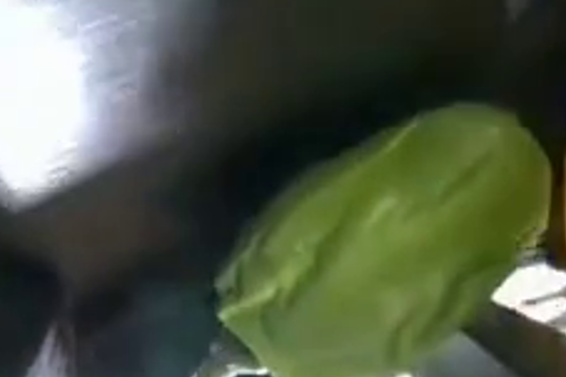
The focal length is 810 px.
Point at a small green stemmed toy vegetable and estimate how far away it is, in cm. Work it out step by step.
Position in the image: (372, 260)
Endpoints: (290, 190), (427, 355)
Apparent size = √((427 - 290)² + (355 - 190)²) = 214 px
Real size ≈ 2.2 cm
Distance = focal length × real size / apparent size = 810 × 2.2 / 214 = 8.3 cm
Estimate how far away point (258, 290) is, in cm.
8.3
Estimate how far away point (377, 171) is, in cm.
8.0
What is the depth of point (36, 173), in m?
0.07
